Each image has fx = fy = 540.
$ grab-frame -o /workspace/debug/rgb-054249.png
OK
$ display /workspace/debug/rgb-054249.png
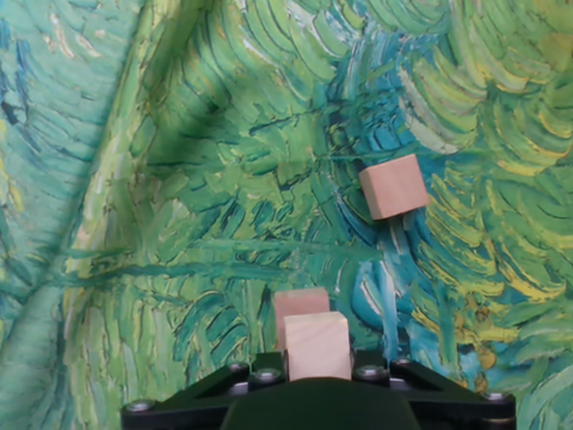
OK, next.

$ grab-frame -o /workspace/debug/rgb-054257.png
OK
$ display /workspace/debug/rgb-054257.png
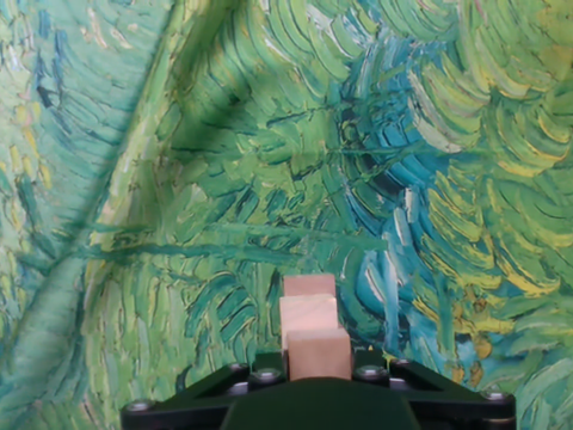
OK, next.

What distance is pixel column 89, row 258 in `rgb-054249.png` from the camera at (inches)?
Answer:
12.0
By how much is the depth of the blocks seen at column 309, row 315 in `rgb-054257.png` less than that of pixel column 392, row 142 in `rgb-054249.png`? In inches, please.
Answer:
2.0
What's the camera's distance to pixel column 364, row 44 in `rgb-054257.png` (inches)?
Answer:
13.8
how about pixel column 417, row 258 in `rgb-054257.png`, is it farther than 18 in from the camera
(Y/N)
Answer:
N
